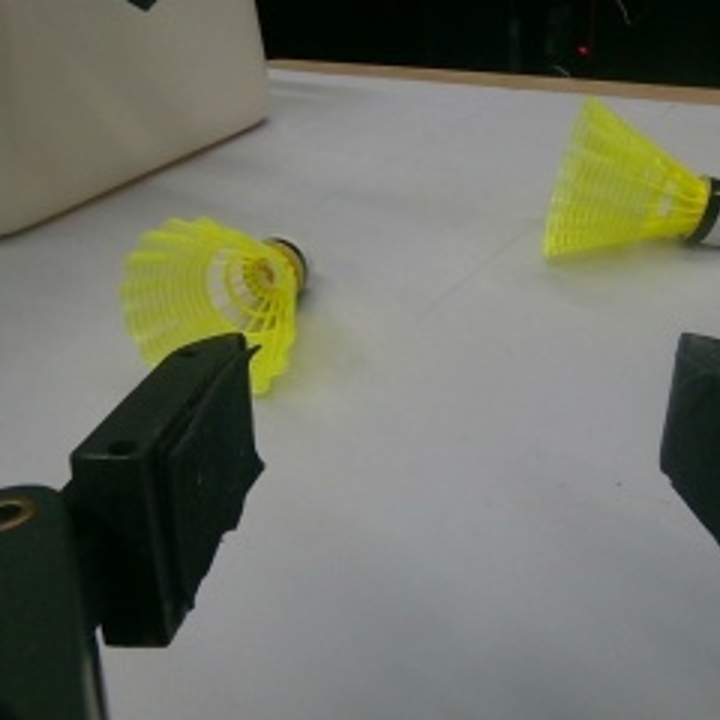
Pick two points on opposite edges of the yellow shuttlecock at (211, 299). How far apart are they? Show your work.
Real span: about 5.7 cm
Endpoints: (128, 278), (291, 321)
Span in pixels = sqrt((291 - 128)^2 + (321 - 278)^2) = 169 px
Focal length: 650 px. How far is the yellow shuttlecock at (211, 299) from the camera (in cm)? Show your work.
Distance = focal length * real span / span in pixels = 650 * 5.7 / 169 = 21.9 cm
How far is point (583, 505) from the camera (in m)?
0.174
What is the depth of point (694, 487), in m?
0.091
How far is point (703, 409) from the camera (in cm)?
8.8
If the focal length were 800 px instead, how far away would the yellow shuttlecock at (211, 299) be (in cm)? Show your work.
Distance = focal length * real span / span in pixels = 800 * 5.7 / 169 = 27.0 cm
